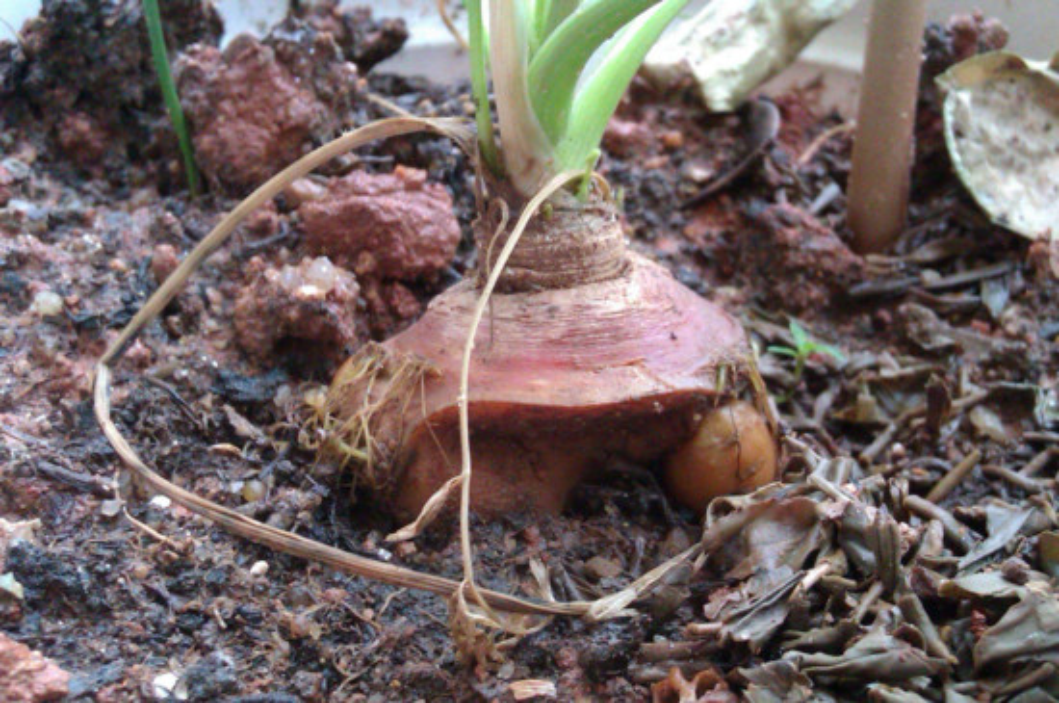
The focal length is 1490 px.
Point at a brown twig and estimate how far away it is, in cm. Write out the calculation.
Location: (942, 519)
Edges: (907, 495), (973, 546)
Span in pixels = √((973 − 907)² + (546 − 495)²) = 83 px
True span ≈ 1.3 cm
Depth = focal length × true span ÷ span in pixels = 1490 × 1.3 ÷ 83 = 23.3 cm
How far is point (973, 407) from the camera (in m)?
0.273
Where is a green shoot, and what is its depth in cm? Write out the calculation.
Location: (803, 353)
Edges: (778, 399), (817, 341)
Span in pixels = √((817 − 778)² + (399 − 341)²) = 70 px
True span ≈ 1.3 cm
Depth = focal length × true span ÷ span in pixels = 1490 × 1.3 ÷ 70 = 27.7 cm
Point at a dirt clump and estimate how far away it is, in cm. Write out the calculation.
Location: (249, 112)
Edges: (185, 54), (297, 156)
Span in pixels = √((297 − 185)² + (156 − 54)²) = 151 px
True span ≈ 2.8 cm
Depth = focal length × true span ÷ span in pixels = 1490 × 2.8 ÷ 151 = 27.6 cm
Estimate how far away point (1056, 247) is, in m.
0.291
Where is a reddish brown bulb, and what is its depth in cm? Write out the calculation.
Location: (723, 457)
Edges: (672, 495), (767, 424)
Span in pixels = √((767 − 672)² + (495 − 424)²) = 119 px
True span ≈ 1.9 cm
Depth = focal length × true span ÷ span in pixels = 1490 × 1.9 ÷ 119 = 23.8 cm
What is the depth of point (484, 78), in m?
0.235
